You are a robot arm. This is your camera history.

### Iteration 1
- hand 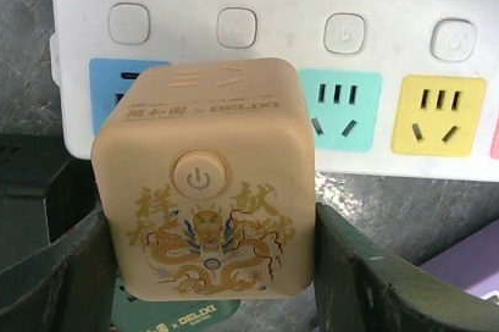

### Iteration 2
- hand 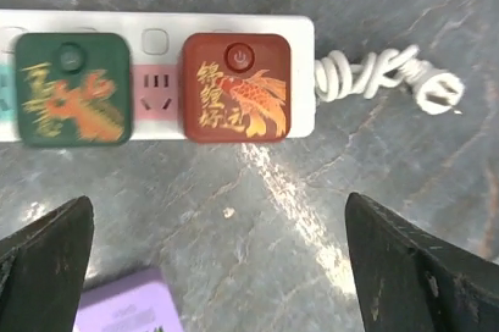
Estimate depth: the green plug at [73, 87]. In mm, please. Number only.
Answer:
232
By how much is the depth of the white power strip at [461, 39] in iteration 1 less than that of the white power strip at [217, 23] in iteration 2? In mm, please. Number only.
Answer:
119
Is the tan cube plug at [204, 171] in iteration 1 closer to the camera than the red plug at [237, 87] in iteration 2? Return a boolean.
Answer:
True
